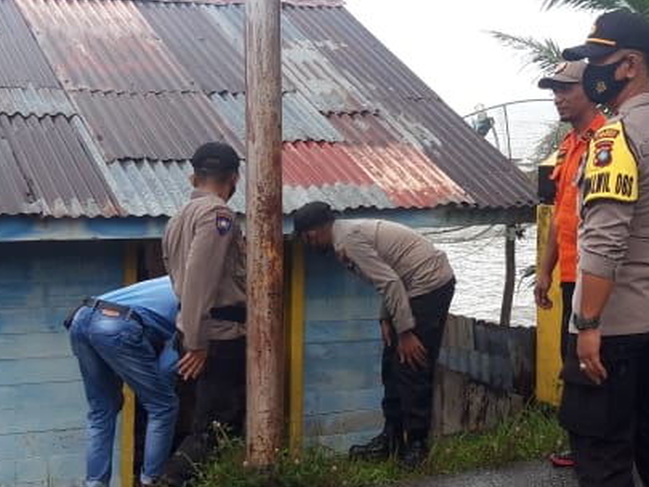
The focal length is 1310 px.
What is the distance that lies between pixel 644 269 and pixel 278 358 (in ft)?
6.64

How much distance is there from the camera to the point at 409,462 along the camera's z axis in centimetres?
608

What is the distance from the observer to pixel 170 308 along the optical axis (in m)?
6.26

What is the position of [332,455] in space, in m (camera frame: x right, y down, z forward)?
(0.04, 0.95, 5.91)

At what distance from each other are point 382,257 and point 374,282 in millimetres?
165

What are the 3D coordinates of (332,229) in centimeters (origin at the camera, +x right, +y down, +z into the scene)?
(4, -7, 669)

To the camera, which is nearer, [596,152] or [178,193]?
[596,152]

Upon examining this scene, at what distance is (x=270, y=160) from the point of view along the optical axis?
5.49m

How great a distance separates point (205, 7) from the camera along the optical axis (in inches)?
396

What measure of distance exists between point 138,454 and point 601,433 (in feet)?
16.4

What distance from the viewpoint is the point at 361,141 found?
8.42 m

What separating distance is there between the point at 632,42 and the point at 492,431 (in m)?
3.10

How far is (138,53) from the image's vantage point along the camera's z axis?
9.03 metres

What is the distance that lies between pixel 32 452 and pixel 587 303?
501cm

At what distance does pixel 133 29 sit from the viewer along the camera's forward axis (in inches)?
372

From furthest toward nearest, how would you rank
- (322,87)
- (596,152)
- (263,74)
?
(322,87) → (263,74) → (596,152)

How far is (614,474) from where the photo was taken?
3.87m

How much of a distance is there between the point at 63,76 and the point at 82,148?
0.99m

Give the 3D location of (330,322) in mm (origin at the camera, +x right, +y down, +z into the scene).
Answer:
(44, 515, 8547)

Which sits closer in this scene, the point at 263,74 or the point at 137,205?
the point at 263,74

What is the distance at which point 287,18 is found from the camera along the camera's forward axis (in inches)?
396

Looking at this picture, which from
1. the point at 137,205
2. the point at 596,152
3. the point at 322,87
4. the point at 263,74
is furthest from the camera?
the point at 322,87

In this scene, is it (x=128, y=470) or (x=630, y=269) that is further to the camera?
(x=128, y=470)
